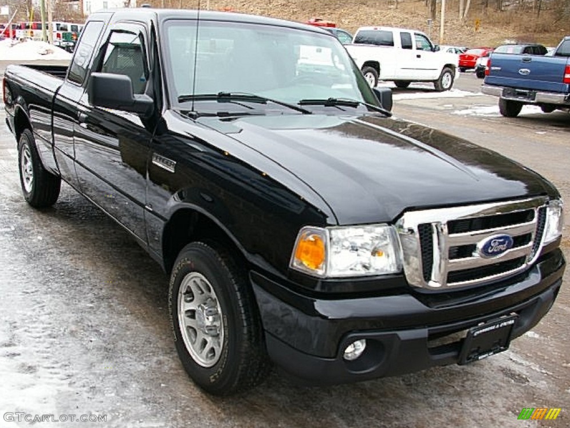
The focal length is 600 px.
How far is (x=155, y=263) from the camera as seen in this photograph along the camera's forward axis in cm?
454

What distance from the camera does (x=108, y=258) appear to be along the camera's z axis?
4590 mm

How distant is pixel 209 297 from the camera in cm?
284

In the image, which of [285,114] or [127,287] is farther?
[127,287]

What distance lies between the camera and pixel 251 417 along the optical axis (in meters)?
2.78

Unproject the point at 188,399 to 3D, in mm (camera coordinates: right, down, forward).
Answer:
(-465, 889, 2875)

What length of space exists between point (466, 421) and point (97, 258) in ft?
9.64

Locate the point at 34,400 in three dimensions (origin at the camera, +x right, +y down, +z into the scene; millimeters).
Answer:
(-1172, 869, 2793)

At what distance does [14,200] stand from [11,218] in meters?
0.61

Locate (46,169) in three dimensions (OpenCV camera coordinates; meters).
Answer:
(-2.08, -0.39, 5.23)

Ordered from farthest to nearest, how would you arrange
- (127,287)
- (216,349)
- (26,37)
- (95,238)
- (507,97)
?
(26,37), (507,97), (95,238), (127,287), (216,349)

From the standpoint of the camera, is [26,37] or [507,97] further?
[26,37]

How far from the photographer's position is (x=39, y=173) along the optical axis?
17.8 feet

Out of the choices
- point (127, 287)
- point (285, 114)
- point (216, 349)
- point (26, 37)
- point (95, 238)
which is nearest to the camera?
point (216, 349)

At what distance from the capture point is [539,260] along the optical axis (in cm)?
284

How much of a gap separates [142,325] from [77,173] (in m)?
1.47

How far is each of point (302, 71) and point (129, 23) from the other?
1199 millimetres

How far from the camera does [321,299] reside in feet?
7.40

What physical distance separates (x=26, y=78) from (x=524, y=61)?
1089 centimetres

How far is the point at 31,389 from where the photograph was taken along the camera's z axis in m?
2.87

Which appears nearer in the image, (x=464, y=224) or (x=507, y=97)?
(x=464, y=224)

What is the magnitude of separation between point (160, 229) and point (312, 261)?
1221 millimetres

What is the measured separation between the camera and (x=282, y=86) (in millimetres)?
3751
